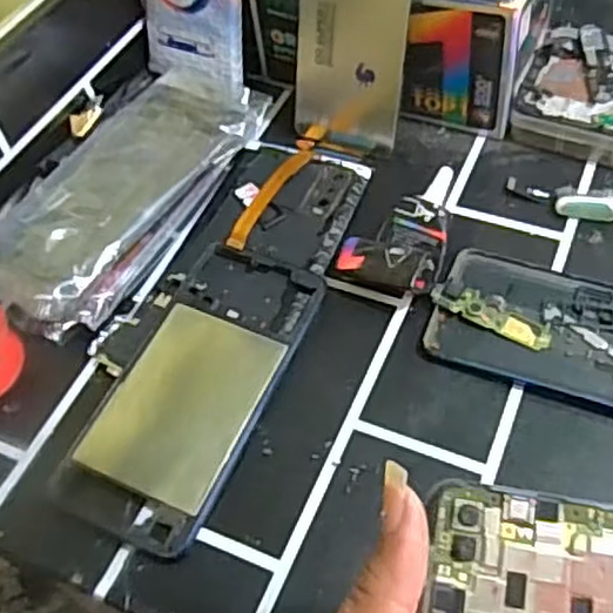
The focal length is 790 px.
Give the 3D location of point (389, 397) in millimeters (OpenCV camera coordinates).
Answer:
(42, 45, 397)

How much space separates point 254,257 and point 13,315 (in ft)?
0.45

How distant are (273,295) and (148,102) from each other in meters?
0.17

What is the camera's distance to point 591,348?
397 mm

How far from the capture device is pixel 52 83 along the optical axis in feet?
1.64

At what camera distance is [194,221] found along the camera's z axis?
47.1cm

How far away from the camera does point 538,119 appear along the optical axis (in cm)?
47.1

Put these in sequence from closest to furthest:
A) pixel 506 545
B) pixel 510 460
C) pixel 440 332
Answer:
pixel 506 545 < pixel 510 460 < pixel 440 332

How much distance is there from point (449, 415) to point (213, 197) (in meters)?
0.20

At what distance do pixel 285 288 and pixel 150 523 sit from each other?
0.14 m

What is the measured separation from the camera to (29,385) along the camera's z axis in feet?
1.40

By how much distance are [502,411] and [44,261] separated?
0.824 ft

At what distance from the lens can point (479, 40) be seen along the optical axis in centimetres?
44.7

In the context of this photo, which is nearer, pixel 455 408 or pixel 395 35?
pixel 455 408

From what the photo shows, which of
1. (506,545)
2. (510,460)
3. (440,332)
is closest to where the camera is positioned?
(506,545)

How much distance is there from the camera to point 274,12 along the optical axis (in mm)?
502

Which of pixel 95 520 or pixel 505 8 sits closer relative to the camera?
pixel 95 520

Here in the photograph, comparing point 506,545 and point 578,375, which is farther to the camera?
point 578,375

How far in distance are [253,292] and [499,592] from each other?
0.24 m

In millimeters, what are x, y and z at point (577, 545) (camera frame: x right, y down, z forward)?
(81, 70, 237)

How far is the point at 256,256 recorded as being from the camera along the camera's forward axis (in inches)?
17.53

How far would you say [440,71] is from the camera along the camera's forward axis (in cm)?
47.3

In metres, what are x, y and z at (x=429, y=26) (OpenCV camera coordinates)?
(0.072, -0.165, 0.451)
